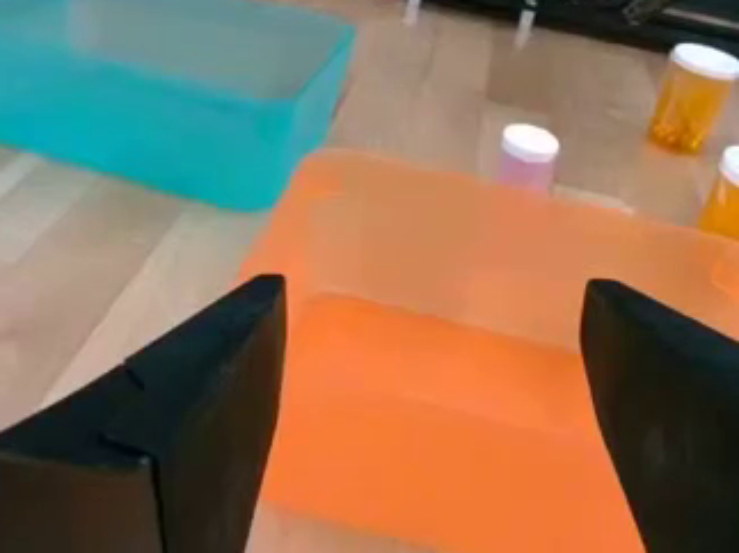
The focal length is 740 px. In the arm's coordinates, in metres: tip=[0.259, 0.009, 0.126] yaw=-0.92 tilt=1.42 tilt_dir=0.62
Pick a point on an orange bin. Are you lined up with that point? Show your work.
Orange bin: at (438, 444)
Going straight down, the gripper lands: below the image
Error right in the image ~ 0.025 m
Error up in the image ~ 0.060 m
Image right, in the arm's axes = (cos(yaw), sin(yaw)) = (cos(-0.92), sin(-0.92)) = (0.606, -0.796)
Image up, in the arm's axes = (-sin(yaw), cos(yaw)) = (0.796, 0.606)
Move = error right * image right + error up * image up = 0.025 * (0.606, -0.796) + 0.060 * (0.796, 0.606) = (0.063, 0.016) m
Goal = tip + move = (0.259, 0.009) + (0.063, 0.016) = (0.322, 0.025) m
Length of the move = sqrt(0.063**2 + 0.016**2) = 0.065 m
Lined up (within 0.02 m)? 0.065 >= 0.02, so no
